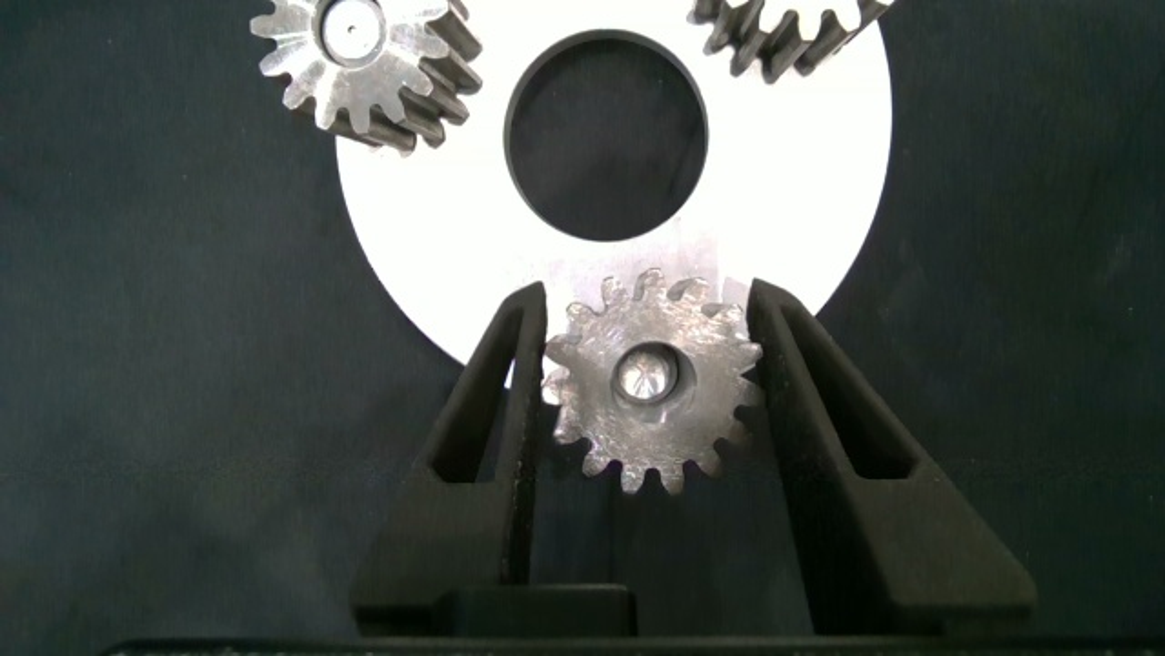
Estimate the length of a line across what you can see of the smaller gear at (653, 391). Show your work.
Physical size ≈ 3.6 cm
Opposite edges: (653, 270), (653, 467)
Size in pixels = 467 - 270 = 197 px
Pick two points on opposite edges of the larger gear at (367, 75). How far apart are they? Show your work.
Physical size ≈ 4.3 cm
Opposite edges: (266, 75), (476, 75)
Size in pixels = 476 - 266 = 210 px
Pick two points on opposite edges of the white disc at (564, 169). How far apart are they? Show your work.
Physical size ≈ 13.7 cm
Opposite edges: (346, 201), (890, 122)
Size in pixels = √((890 - 346)² + (201 - 122)²) = 550 px
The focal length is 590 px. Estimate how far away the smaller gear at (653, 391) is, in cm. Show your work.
Distance = focal length × physical size / size in pixels = 590 × 3.6 / 197 = 10.8 cm
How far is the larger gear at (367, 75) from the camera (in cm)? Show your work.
Distance = focal length × physical size / size in pixels = 590 × 4.3 / 210 = 12.1 cm
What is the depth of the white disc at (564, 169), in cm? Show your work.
Distance = focal length × physical size / size in pixels = 590 × 13.7 / 550 = 14.7 cm
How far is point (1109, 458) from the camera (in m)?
0.156
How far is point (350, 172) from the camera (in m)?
0.151
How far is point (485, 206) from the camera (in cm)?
15.0
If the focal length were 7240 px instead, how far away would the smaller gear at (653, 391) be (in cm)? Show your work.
Distance = focal length × physical size / size in pixels = 7240 × 3.6 / 197 = 132.3 cm
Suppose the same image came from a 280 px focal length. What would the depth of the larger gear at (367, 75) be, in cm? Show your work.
Distance = focal length × physical size / size in pixels = 280 × 4.3 / 210 = 5.7 cm
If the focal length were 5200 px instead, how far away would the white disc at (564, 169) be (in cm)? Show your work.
Distance = focal length × physical size / size in pixels = 5200 × 13.7 / 550 = 129.5 cm
